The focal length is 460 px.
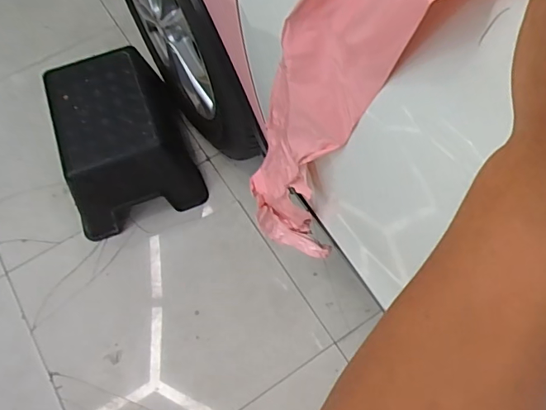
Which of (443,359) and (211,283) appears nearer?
(443,359)

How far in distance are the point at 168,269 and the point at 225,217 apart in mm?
192

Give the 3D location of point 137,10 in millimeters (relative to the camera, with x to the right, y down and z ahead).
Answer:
(-334, -480, 1127)

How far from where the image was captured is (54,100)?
1.028 metres

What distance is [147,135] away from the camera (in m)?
0.996

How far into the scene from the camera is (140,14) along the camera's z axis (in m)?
1.129

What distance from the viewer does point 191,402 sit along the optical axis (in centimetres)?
102.6

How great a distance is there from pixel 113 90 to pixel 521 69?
0.979 metres

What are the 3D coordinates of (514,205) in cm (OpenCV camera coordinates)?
(10.3, 0.0, 19.5)

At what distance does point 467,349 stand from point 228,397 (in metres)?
0.977

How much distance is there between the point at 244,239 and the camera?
116.8 centimetres

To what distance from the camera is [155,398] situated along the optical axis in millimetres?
1010

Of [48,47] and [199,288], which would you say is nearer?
[199,288]

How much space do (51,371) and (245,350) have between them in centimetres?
43.0

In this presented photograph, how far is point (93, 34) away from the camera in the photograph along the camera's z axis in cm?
149.2

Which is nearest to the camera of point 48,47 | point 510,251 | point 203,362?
point 510,251

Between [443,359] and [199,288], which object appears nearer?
[443,359]

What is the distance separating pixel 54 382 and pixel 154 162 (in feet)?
1.786

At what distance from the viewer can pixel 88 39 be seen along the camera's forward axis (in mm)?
1474

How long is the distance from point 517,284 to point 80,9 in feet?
5.297

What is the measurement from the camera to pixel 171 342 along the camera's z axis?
107.2 cm

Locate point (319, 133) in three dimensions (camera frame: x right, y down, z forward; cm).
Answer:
(4.8, -7.4, 47.5)

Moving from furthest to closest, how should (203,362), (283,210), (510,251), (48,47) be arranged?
(48,47) > (203,362) > (283,210) > (510,251)
